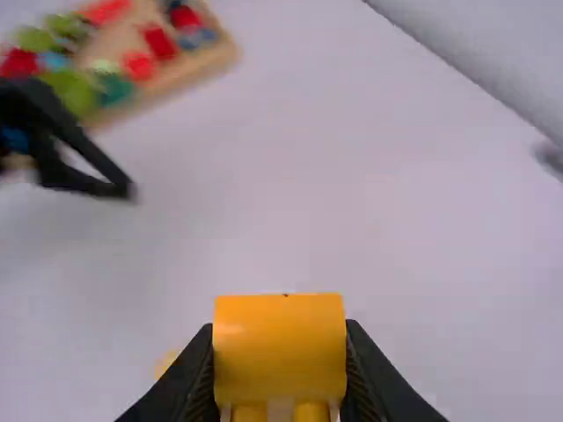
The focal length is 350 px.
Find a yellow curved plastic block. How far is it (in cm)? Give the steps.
Position in the image: (278, 343)
Edges: (277, 294), (281, 398)
Apparent size = √((281 − 277)² + (398 − 294)²) = 104 px
Actual size ≈ 2.4 cm
Depth = focal length × actual size / apparent size = 350 × 2.4 / 104 = 8.1 cm
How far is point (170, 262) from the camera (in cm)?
32.6
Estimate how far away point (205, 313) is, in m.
0.299
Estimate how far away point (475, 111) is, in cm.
35.8
